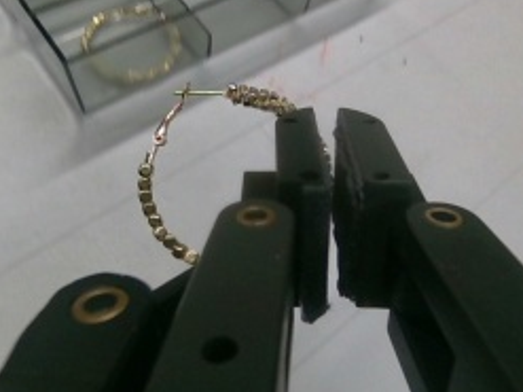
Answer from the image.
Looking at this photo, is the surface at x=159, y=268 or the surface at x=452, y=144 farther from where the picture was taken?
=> the surface at x=452, y=144
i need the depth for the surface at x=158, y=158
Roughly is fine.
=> roughly 20 cm
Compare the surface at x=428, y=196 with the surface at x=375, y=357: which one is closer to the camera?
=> the surface at x=375, y=357
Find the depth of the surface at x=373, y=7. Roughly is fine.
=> roughly 26 cm
